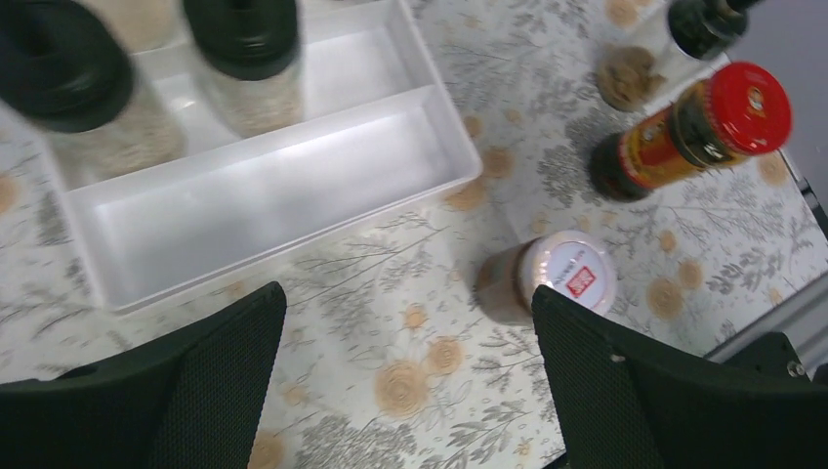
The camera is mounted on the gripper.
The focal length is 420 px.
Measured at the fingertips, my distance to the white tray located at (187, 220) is 22 cm.
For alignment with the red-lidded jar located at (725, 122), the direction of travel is right.
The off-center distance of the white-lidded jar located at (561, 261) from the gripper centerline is 9 cm right.
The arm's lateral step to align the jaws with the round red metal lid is 22 cm right.
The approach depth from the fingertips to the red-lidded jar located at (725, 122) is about 15 cm.
